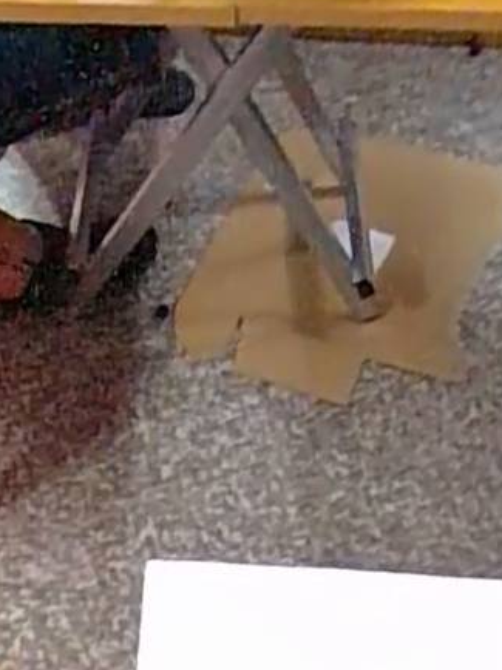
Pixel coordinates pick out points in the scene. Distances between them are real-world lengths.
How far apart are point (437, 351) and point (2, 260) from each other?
1.701 feet

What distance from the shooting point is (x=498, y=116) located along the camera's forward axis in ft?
4.963

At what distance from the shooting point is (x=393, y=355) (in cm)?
114.9

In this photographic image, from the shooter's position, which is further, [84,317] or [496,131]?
[496,131]

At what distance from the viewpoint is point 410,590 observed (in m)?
0.355

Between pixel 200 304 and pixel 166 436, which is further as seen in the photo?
pixel 200 304

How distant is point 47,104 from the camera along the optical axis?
0.977 m

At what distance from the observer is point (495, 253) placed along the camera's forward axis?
50.61 inches

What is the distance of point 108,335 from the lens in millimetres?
1172

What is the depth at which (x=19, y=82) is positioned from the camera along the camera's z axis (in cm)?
95.2

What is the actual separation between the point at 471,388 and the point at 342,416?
0.156 metres

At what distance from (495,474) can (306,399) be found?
21.3cm

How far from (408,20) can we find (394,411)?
494 millimetres

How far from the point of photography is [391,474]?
1038 millimetres

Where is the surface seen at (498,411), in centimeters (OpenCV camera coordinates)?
(26.7, 8.5, 109.9)

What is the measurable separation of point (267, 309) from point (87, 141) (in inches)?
16.13

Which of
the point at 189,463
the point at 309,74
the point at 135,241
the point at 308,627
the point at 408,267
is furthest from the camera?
the point at 309,74

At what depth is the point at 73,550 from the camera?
949 mm

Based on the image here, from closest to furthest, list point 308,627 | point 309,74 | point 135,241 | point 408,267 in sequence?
point 308,627 < point 135,241 < point 408,267 < point 309,74

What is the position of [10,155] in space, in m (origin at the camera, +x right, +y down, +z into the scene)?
(-0.329, -0.244, 1.343)

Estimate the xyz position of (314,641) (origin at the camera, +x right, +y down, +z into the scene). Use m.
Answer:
(0.023, 0.110, 0.351)

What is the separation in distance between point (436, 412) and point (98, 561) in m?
0.407

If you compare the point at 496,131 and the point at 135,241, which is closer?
the point at 135,241
